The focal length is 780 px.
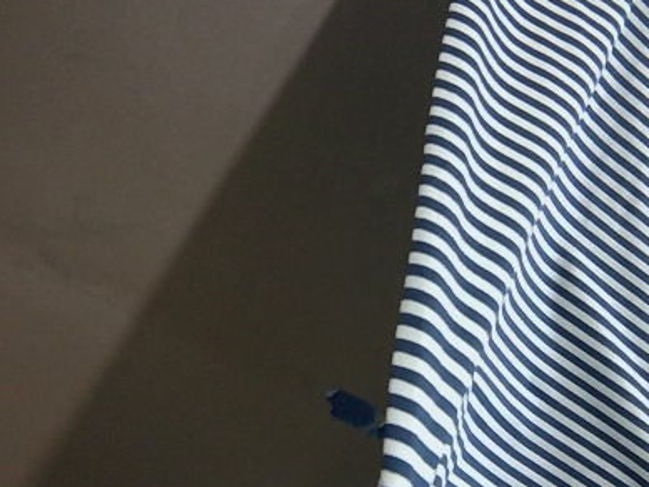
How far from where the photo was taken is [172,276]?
268 mm

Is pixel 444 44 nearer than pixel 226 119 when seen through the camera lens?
Yes

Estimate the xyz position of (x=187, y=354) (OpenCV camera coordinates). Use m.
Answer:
(-0.048, 0.039, 0.270)

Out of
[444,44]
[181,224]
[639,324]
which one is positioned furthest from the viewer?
[639,324]

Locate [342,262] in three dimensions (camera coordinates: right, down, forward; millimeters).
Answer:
(7, 7, 282)

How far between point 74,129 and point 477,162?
133mm

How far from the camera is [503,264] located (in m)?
0.240

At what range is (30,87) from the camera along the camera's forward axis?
0.838 feet

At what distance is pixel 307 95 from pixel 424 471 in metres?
0.145

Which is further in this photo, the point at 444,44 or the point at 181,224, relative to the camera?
the point at 181,224

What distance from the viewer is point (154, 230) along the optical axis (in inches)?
10.47

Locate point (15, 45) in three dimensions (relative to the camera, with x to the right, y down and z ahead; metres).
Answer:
(-0.101, -0.065, 0.254)

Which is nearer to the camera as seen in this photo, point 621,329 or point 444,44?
point 444,44

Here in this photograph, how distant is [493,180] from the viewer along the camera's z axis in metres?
0.249

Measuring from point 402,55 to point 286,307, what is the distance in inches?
3.97

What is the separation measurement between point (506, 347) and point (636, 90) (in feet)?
0.398

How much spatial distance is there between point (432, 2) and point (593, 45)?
6.1cm

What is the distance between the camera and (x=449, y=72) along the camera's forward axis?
0.800 ft

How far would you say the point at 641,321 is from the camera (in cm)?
28.9

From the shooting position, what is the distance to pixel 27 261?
0.257 metres

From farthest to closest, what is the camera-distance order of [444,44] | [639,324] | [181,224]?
[639,324] → [181,224] → [444,44]

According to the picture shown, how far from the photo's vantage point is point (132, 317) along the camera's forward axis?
0.265 metres
